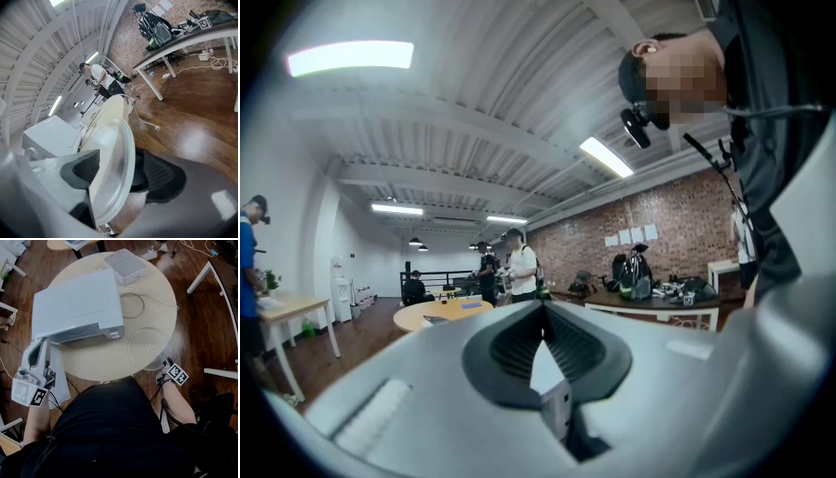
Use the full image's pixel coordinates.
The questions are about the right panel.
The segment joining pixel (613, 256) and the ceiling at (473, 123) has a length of 11 ft.
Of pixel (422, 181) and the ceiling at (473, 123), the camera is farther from pixel (422, 181).
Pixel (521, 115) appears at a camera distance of 5 ft.
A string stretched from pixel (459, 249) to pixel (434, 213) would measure 5 ft.
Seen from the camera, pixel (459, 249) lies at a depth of 14 ft.
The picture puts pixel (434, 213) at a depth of 11 ft.
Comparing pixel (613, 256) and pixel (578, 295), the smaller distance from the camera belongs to pixel (613, 256).
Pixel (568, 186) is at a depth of 11 ft.
